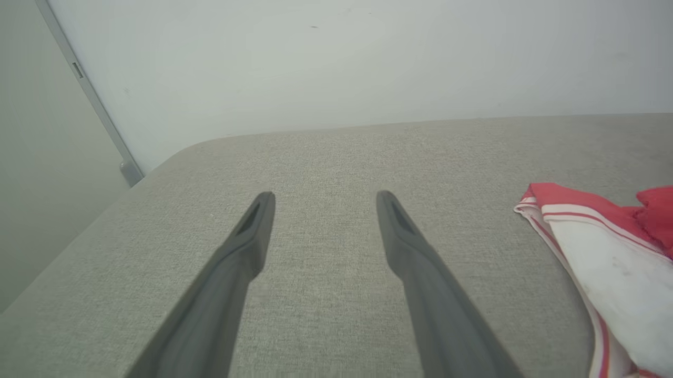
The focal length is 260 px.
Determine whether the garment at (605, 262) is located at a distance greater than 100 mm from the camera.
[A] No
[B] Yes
B
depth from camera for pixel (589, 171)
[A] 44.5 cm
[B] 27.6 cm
B
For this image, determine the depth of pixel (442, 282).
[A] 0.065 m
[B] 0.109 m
A
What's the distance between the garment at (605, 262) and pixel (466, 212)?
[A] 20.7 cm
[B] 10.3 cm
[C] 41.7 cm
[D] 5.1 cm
B
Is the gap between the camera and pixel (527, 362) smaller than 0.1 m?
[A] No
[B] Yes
A
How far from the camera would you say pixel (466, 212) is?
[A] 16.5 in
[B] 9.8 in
B
